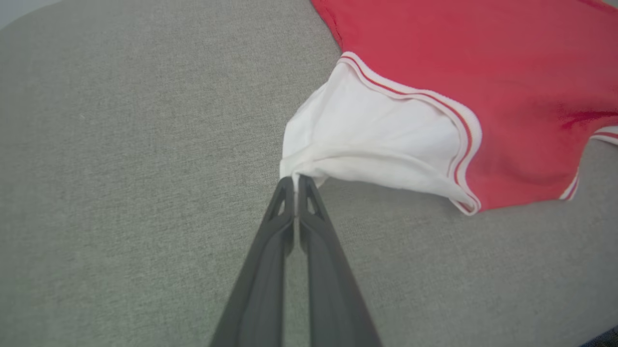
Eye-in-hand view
Which is the more distant of the surface at (x=80, y=106) and the surface at (x=568, y=188)? the surface at (x=80, y=106)
Please report the distance between the lens and the surface at (x=452, y=262). 15 centimeters
Depth of the surface at (x=172, y=115) from the viewer? 18 centimeters
The surface at (x=530, y=41) vs the surface at (x=161, y=272): is the first one farther from the camera? True or false? true
Can you tell if the surface at (x=219, y=60) is more than 30 centimeters away from the camera? True or false? false
What distance is there between the surface at (x=172, y=115) and the surface at (x=568, y=188)? 30 centimeters
